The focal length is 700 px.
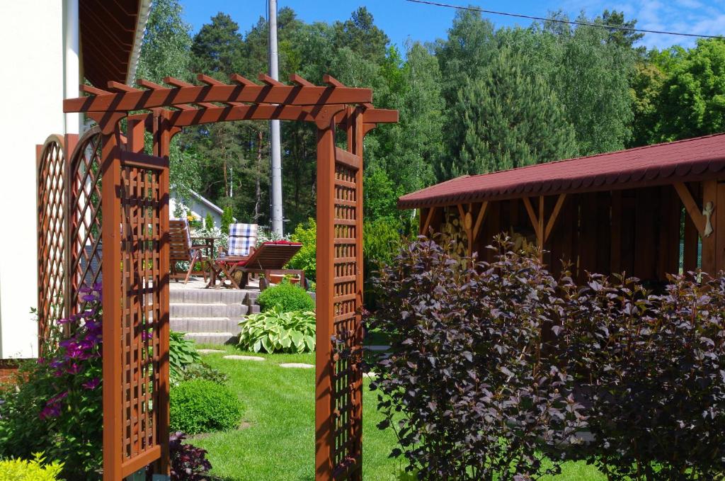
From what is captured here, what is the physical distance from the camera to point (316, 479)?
128 inches

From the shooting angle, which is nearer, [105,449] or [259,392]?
[105,449]

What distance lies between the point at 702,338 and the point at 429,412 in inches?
47.1

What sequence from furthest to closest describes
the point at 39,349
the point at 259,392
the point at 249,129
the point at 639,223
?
the point at 249,129, the point at 639,223, the point at 259,392, the point at 39,349

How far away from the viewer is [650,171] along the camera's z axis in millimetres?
5750

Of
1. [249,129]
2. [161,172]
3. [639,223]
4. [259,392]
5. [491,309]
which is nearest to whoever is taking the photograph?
[491,309]

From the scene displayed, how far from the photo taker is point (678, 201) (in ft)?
25.7

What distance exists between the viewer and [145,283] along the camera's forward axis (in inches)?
142

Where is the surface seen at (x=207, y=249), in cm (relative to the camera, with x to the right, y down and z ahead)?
(-338, 20, 1514)

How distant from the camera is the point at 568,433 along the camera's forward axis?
3.04 m

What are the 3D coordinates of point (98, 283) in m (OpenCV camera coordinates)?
(-1.54, 0.25, 4.07)

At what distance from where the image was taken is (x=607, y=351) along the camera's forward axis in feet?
10.9

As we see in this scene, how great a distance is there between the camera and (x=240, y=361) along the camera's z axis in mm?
7934

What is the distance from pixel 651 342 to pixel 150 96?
2558 millimetres

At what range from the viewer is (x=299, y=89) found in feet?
10.6

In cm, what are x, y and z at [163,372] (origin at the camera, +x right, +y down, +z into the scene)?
(-106, 70, 372)

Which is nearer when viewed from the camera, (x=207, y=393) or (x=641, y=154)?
(x=207, y=393)

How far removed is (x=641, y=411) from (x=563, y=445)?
0.37m

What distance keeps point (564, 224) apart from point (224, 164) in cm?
2870

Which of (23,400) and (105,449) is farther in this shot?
(23,400)

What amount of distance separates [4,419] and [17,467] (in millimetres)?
1498

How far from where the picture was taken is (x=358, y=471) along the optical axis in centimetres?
362

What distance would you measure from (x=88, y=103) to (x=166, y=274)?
0.95 meters
